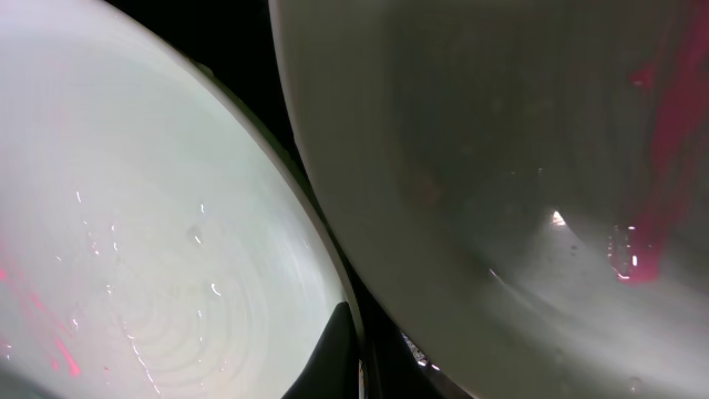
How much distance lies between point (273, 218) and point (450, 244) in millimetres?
44

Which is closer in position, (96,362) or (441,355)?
(441,355)

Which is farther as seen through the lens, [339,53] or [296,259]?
[296,259]

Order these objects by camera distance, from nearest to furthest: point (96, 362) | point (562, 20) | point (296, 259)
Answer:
point (562, 20)
point (296, 259)
point (96, 362)

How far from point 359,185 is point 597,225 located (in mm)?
50

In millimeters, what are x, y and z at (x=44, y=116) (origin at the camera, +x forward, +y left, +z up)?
(97, 84, 22)

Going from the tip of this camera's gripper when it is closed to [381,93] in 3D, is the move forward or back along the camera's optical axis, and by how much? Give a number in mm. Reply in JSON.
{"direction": "back", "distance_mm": 22}

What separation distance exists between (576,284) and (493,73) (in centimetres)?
5.0

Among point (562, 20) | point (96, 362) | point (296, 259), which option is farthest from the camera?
point (96, 362)

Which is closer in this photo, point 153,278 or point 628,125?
point 628,125

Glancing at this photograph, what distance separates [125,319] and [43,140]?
0.063m

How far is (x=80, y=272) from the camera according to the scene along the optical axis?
0.118m

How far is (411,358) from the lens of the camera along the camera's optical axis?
64 millimetres

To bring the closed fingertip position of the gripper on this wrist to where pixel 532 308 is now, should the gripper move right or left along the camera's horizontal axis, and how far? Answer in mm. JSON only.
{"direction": "right", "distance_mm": 42}

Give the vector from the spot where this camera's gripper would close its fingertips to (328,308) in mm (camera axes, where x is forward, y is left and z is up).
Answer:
(4, 6, 5)

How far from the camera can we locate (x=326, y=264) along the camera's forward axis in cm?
9.2

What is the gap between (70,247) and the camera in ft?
0.376

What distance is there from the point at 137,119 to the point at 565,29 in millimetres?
97

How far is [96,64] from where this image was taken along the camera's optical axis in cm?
8.7

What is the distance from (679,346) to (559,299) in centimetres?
2.7

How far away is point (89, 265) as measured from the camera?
11.6 cm

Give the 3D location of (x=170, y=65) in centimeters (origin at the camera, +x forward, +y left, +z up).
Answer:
(8.3, 4.2, 3.1)

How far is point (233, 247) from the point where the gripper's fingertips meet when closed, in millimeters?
39

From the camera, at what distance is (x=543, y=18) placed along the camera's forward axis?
0.064 meters

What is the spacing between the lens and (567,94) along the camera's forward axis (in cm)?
6.7

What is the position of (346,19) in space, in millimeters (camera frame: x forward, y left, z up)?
(70, 1, 35)

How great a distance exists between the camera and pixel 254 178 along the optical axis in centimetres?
8.9
